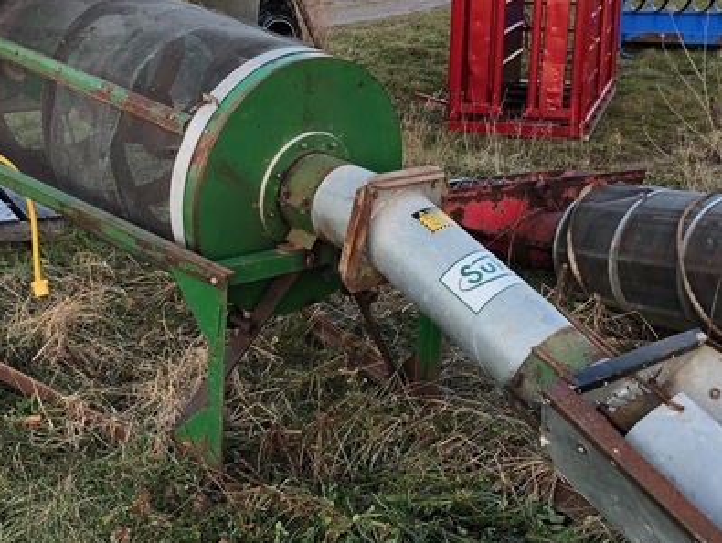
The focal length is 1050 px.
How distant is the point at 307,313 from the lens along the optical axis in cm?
407

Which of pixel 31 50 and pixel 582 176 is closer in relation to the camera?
pixel 31 50

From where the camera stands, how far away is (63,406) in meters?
3.50

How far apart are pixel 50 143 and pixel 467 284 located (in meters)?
1.57

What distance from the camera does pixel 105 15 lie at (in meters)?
3.38

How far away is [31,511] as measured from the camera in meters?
2.96

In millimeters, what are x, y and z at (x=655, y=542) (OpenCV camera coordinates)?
(577, 530, 2102)

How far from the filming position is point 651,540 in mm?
2110

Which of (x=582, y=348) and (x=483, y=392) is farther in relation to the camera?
(x=483, y=392)

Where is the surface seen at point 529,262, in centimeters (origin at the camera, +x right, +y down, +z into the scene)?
(70, -4, 438)

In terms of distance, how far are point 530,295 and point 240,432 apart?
1.23 m

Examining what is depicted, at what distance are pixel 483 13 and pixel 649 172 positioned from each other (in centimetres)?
193

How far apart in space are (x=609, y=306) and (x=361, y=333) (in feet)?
3.24

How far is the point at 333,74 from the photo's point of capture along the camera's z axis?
3.04 m

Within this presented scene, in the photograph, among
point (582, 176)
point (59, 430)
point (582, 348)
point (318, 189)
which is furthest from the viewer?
point (582, 176)

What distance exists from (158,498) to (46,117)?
1287mm

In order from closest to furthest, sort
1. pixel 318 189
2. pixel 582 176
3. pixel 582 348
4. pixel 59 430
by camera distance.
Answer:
pixel 582 348 → pixel 318 189 → pixel 59 430 → pixel 582 176

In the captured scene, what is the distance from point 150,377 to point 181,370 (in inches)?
9.3

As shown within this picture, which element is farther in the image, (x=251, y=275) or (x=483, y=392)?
(x=483, y=392)

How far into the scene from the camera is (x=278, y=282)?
3.13 metres

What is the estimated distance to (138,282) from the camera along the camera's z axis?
4685 mm

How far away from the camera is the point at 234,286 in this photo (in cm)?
314

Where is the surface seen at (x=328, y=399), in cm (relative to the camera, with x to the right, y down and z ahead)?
(-12, 44, 365)
